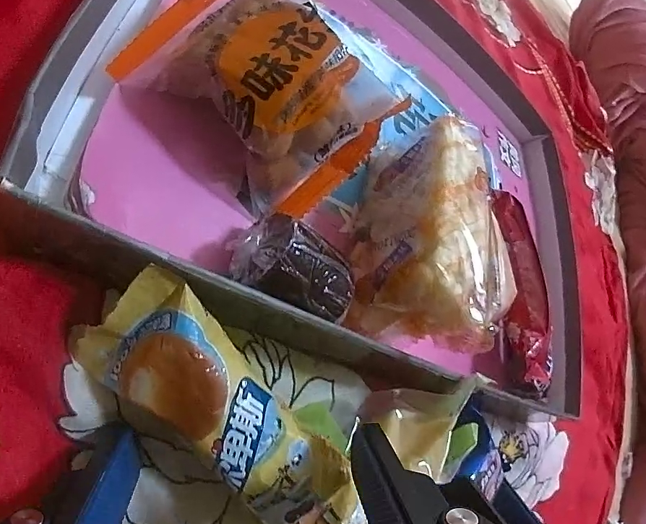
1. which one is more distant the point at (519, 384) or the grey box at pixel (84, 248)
The point at (519, 384)
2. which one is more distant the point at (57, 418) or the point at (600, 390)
The point at (600, 390)
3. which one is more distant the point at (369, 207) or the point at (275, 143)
The point at (369, 207)
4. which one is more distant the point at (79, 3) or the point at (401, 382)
The point at (401, 382)
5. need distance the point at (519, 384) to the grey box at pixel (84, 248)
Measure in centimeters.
23 cm
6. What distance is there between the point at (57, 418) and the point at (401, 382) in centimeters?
12 cm
